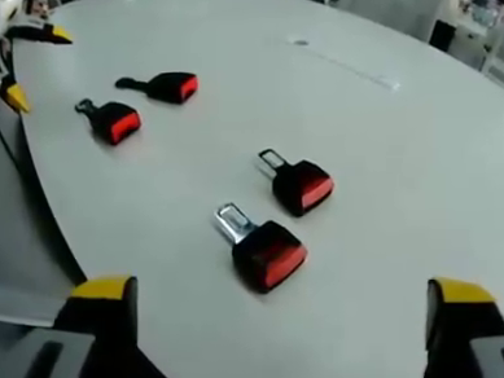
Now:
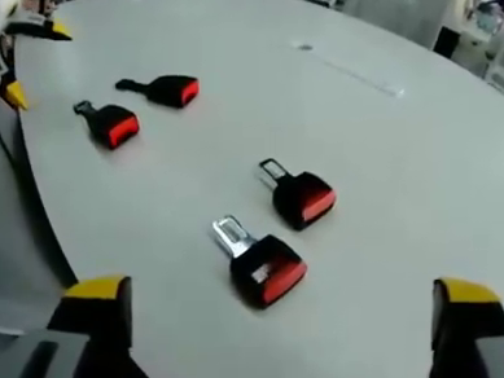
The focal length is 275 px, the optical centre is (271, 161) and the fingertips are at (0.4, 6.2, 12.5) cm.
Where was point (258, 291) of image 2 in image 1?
[260, 276]
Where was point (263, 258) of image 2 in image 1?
[264, 243]
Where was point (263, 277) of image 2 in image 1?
[264, 262]
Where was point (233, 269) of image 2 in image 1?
[235, 255]
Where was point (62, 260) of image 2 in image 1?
[69, 255]
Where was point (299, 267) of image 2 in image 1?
[299, 251]
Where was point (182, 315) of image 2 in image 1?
[186, 302]
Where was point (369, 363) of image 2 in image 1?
[369, 349]
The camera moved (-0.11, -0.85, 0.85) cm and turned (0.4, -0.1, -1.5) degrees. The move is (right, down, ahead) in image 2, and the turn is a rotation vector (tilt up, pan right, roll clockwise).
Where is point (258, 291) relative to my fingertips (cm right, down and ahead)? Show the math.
Match in image 1: (260, 276)
Lens distortion: too large to triangulate
Depth by eye ≈ 18.9 cm
Right of the camera ≈ -1.0 cm
Down from the camera ≈ 9.8 cm
From the fingertips = (right, down, depth) - fingertips = (-1.0, 9.8, 18.9) - (0.4, 6.2, 12.5) = (-1.4, 3.6, 6.4) cm
Is that point where the fingertips would close? no
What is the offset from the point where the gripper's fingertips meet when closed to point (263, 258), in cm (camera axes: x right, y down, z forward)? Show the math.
Match in image 1: (264, 243)
Lens distortion: too large to triangulate
Depth by eye ≈ 20.5 cm
Right of the camera ≈ -0.6 cm
Down from the camera ≈ 7.6 cm
From the fingertips = (right, down, depth) - fingertips = (-0.6, 7.6, 20.5) - (0.4, 6.2, 12.5) = (-1.0, 1.4, 8.0) cm
Is that point where the fingertips would close? no
